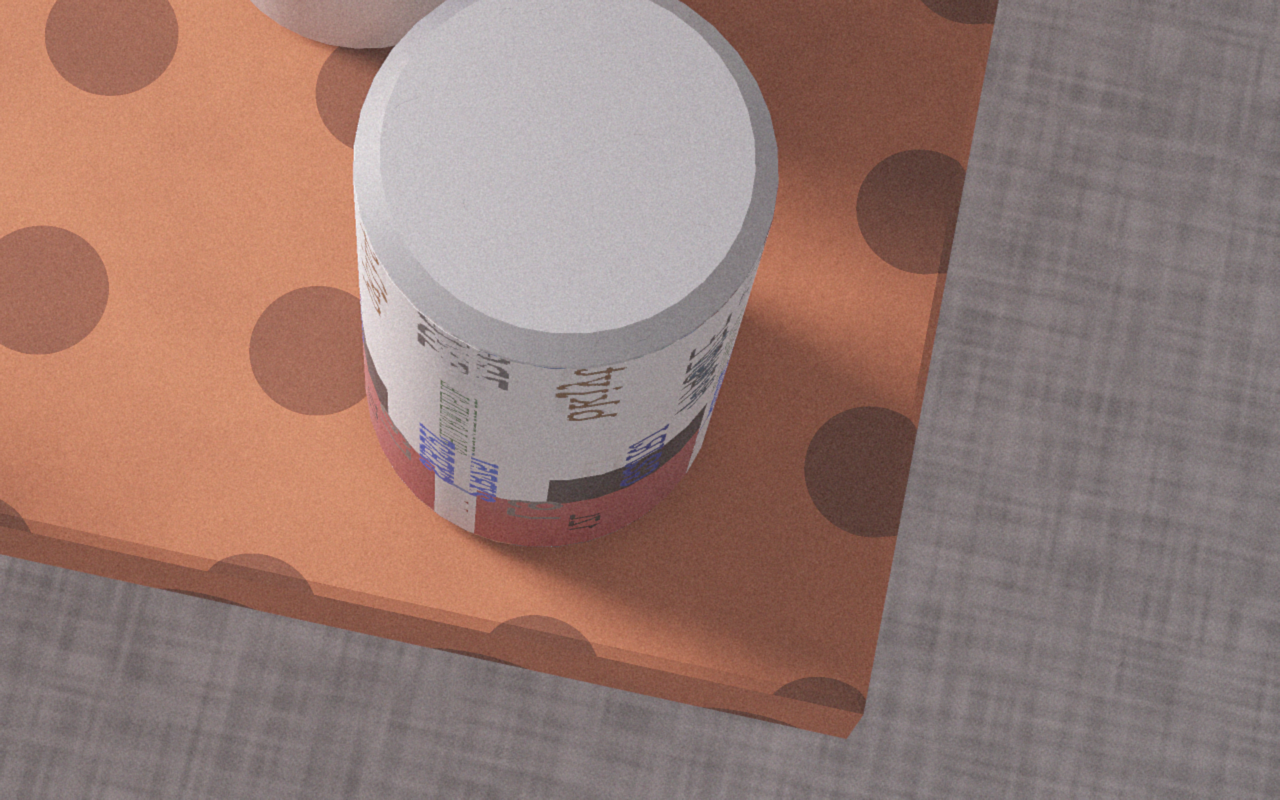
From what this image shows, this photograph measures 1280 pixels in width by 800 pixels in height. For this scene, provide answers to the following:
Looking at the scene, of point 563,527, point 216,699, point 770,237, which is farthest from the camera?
point 216,699

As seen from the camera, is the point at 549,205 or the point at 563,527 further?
the point at 563,527

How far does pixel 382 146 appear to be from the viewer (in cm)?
48.5

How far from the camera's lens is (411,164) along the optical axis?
1.591ft

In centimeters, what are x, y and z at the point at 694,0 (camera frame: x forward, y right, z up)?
(62.9, 1.1, 7.9)

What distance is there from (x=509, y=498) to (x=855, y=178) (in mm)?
108

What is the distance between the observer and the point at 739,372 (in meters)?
0.61

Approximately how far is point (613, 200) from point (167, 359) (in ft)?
0.48

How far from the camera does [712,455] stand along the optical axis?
602 mm

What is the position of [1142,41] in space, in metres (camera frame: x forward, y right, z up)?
(1.483, 0.235, 0.168)

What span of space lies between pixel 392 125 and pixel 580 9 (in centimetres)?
3.5

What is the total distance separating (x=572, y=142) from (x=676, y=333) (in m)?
0.03

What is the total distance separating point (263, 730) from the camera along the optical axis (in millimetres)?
1363

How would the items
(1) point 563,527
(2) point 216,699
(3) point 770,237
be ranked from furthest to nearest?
(2) point 216,699, (3) point 770,237, (1) point 563,527

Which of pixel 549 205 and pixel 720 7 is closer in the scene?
pixel 549 205

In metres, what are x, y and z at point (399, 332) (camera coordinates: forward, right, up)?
(0.505, -0.038, 0.011)

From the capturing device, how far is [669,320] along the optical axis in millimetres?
482

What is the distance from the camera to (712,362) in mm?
520

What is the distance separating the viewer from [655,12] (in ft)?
1.62

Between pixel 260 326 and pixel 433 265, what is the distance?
0.13m

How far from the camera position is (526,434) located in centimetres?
51.8

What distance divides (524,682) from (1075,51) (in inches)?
15.58

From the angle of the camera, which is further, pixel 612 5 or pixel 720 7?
pixel 720 7
